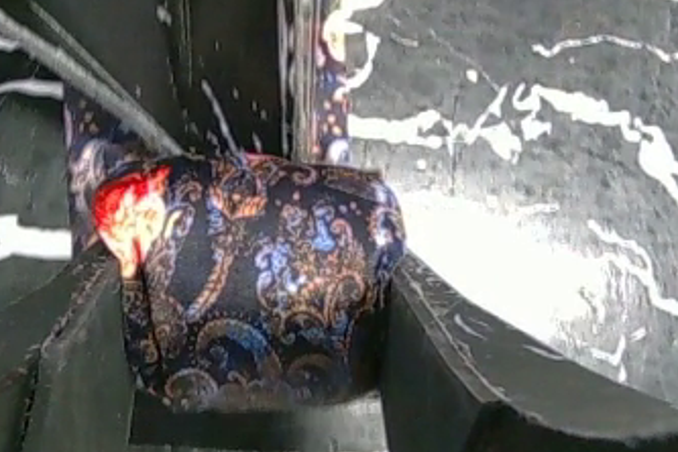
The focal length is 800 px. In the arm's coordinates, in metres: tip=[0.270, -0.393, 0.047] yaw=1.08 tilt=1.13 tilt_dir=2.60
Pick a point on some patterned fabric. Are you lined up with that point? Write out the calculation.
Patterned fabric: pixel (255, 257)
Where the gripper would land if lowered straight down: (263, 255)
Offset right in the image ≈ -0.004 m
Offset up in the image ≈ -0.003 m
Image right, in the arm's axes = (cos(yaw), sin(yaw)) = (cos(1.08), sin(1.08)) = (0.471, 0.882)
Image up, in the arm's axes = (-sin(yaw), cos(yaw)) = (-0.882, 0.471)
Move = offset right · image right + offset up · image up = -0.004 · (0.471, 0.882) + (-0.003) · (-0.882, 0.471) = (0.001, -0.005) m
Target = tip + move = (0.270, -0.393) + (0.001, -0.005) = (0.271, -0.398) m
Length of the move = √(0.001² + (-0.005)²) = 0.005 m
Lined up (within 0.02 m)? 0.005 < 0.02, so yes
